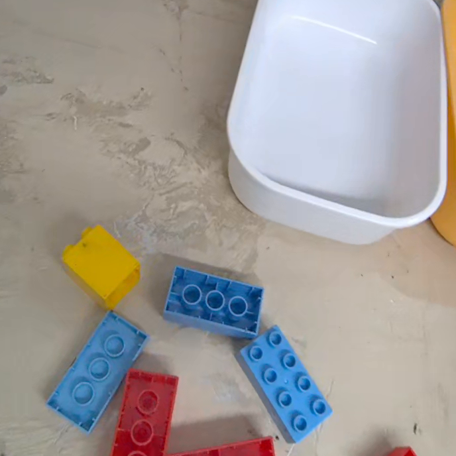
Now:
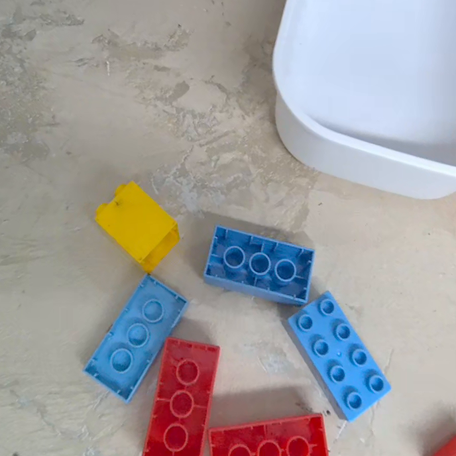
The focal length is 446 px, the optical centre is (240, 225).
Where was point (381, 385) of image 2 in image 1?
[323, 408]
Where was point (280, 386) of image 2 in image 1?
[232, 415]
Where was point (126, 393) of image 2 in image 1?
[88, 424]
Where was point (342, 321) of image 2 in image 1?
[289, 351]
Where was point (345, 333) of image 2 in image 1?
[291, 362]
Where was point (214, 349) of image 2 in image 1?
[173, 380]
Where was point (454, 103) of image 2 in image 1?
[380, 163]
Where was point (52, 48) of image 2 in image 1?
[22, 102]
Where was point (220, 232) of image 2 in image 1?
[179, 272]
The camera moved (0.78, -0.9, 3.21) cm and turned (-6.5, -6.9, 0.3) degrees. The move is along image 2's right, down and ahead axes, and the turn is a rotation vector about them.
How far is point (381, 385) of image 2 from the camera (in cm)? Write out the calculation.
Match in image 1: (323, 408)
Lens distortion: small, but non-square pixels can throw off triangulation
Depth ≈ 25.7 cm
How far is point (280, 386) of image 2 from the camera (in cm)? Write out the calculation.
Match in image 1: (232, 415)
Lens distortion: small, but non-square pixels can throw off triangulation
Depth ≈ 27.3 cm
